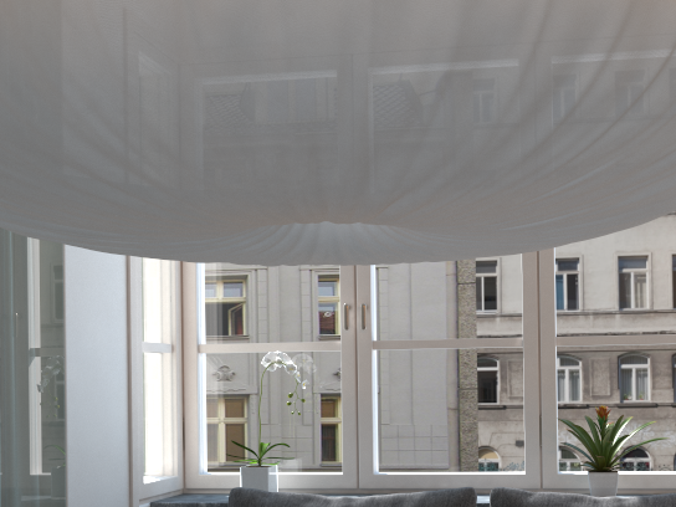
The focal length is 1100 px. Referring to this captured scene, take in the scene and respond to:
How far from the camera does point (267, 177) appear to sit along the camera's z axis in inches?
52.8

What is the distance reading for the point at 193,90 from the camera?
3.90ft

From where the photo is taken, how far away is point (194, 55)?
115cm

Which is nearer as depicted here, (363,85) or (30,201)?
(363,85)

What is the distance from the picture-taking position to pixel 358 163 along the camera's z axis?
4.28ft

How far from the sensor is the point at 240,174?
4.40 ft

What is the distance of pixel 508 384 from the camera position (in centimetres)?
5953

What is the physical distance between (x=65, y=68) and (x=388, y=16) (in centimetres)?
35

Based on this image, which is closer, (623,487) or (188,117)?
(188,117)

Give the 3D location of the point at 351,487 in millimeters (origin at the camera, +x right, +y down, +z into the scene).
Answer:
(47, 882, 4086)

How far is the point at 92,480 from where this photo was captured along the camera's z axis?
3.50m

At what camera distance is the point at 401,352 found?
61.1 meters

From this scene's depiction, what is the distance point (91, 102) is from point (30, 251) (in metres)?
2.09

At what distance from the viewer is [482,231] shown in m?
1.66

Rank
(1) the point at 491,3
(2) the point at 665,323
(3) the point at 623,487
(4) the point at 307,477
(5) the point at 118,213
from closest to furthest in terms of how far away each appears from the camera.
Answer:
1. (1) the point at 491,3
2. (5) the point at 118,213
3. (3) the point at 623,487
4. (4) the point at 307,477
5. (2) the point at 665,323

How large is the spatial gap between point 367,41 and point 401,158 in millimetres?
201

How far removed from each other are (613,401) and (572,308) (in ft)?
18.1

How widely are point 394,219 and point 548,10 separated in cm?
46

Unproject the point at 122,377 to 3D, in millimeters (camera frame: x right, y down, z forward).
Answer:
(-730, 422, 3770)

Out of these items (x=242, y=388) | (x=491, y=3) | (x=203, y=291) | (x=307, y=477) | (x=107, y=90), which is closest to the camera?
(x=491, y=3)

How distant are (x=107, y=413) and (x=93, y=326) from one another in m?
0.30

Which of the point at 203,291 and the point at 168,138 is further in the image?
the point at 203,291

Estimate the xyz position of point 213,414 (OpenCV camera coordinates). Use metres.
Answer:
(-7.26, 9.37, 63.97)
